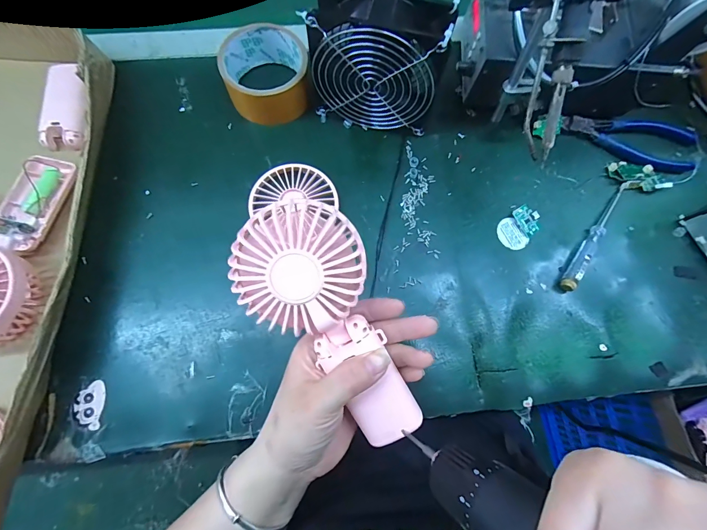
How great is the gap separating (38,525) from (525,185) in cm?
126.3

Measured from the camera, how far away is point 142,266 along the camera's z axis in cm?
33.4

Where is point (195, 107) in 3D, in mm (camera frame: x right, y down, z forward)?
(-173, -173, 379)

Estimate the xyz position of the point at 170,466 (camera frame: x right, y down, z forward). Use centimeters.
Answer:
(-47.9, 52.6, 90.3)

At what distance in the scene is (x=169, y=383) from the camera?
0.306m

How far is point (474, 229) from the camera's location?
350mm

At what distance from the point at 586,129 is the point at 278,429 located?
0.423 meters

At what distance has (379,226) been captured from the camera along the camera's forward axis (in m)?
0.352

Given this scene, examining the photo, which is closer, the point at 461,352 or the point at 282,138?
the point at 461,352

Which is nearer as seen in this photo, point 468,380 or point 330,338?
point 330,338

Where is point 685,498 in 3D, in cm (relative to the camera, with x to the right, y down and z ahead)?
(9.7, 6.8, 10.1)

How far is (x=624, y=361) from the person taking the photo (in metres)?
0.322

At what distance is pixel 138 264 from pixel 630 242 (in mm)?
493

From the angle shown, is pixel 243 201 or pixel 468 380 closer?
pixel 468 380

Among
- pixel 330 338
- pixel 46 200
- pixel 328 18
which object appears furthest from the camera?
pixel 46 200

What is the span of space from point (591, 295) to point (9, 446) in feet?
1.680

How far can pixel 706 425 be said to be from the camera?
1.904 feet

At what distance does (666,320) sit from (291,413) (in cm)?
36.4

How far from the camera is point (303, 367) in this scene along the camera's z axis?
0.802 ft

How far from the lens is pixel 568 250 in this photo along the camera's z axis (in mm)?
351

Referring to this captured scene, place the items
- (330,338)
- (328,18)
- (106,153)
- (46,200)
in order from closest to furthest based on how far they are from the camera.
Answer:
(330,338), (328,18), (46,200), (106,153)

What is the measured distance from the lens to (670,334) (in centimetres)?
33.2

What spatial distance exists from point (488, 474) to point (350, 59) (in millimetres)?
316
